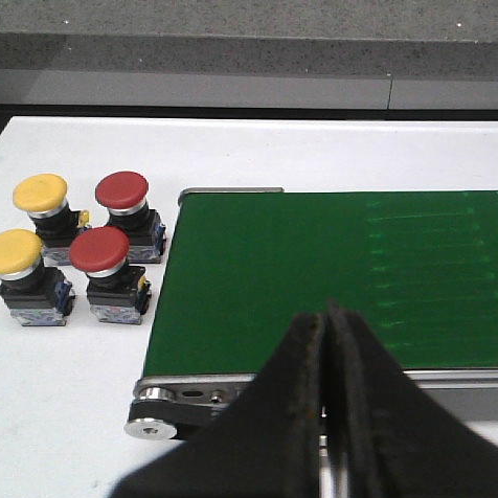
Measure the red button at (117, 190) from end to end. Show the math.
Real size ≈ 3.7 cm
Edges: (95, 190), (146, 190)
Apparent size = 146 - 95 = 51 px
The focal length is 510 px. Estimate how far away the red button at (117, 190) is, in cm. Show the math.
Distance from the camera = focal length × real size / apparent size = 510 × 3.7 / 51 = 37.0 cm
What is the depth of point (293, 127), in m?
0.56
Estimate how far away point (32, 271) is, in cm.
34.9
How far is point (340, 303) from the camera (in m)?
0.33
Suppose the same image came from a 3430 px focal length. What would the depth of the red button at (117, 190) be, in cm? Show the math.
Distance from the camera = focal length × real size / apparent size = 3430 × 3.7 / 51 = 248.8 cm
